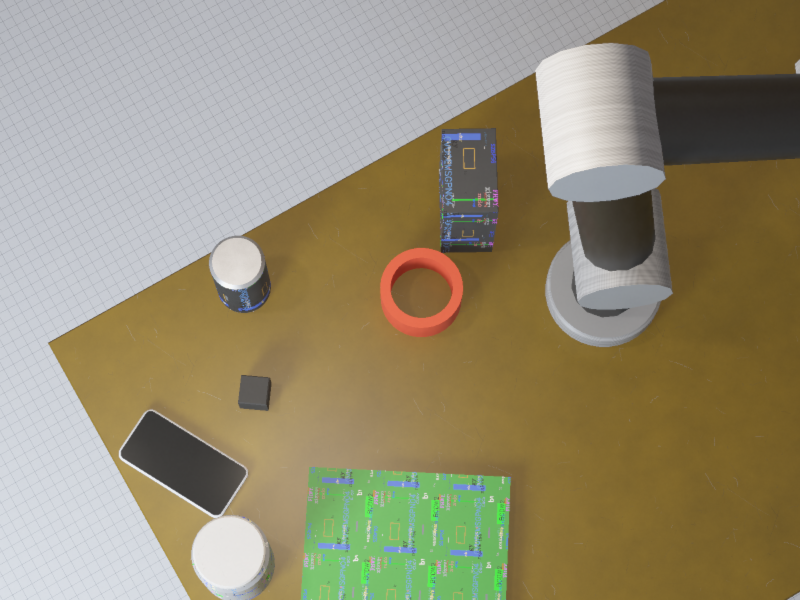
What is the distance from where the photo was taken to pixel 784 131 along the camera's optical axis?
1900mm

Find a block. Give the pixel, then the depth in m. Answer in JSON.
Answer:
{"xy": [254, 392], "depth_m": 2.387}

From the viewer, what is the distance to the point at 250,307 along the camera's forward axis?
7.948 ft

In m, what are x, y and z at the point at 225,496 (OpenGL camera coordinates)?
(-0.210, -0.236, -2.382)

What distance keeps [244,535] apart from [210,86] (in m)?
1.170

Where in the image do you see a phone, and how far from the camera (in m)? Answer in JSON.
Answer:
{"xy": [183, 463], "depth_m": 2.392}

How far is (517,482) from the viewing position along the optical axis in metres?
2.395

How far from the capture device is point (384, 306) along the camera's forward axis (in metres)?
2.406

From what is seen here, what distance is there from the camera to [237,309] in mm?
2429

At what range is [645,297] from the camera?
2259mm

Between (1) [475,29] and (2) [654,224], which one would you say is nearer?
(2) [654,224]

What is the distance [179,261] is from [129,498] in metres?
0.386

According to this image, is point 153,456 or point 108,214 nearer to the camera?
point 153,456

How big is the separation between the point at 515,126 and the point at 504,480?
1.492 ft

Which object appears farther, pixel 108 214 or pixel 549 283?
pixel 108 214

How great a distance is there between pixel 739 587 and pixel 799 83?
0.707m

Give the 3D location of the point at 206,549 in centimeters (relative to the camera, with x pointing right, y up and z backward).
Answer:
(-21.9, -28.3, -224.9)

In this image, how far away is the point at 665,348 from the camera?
243.7 centimetres

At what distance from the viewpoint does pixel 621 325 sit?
2.408 meters
